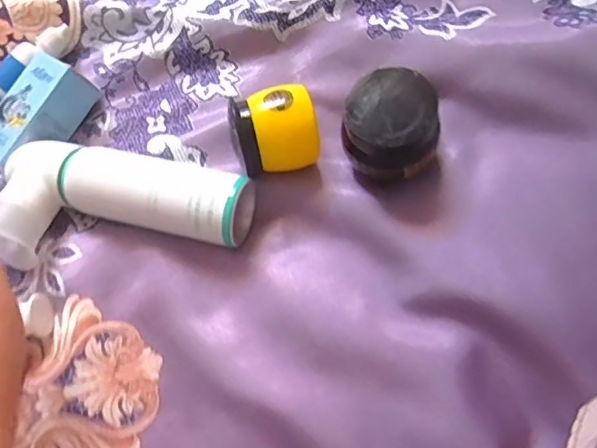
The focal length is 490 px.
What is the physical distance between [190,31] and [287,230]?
14.5 cm

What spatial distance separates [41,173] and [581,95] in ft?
1.023

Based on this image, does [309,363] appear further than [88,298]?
No

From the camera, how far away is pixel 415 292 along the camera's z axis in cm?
25.5

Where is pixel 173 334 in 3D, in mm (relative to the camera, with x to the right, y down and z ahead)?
(-65, 58, 260)

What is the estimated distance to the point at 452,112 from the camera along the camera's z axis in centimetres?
28.5

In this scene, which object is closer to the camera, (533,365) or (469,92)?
(533,365)

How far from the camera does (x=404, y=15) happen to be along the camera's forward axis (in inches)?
11.72

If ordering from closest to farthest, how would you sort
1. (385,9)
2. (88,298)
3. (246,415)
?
(246,415) → (88,298) → (385,9)

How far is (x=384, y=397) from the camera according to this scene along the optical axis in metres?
0.240

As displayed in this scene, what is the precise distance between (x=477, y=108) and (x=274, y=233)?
0.464ft

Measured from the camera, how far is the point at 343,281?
0.259 meters

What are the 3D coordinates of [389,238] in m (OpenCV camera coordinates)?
(0.050, 0.007, 0.262)

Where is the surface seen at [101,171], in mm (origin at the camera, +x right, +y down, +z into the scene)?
(-107, -29, 267)

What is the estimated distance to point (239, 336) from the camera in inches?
10.05

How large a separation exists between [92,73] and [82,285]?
5.65 inches

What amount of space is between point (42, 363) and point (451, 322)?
0.219 m

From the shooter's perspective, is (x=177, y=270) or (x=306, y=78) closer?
(x=177, y=270)

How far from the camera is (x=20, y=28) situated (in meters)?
0.326

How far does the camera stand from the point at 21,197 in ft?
0.868

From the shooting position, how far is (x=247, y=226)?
27.2 cm

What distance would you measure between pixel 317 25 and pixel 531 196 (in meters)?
0.166

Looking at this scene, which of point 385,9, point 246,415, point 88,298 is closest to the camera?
point 246,415
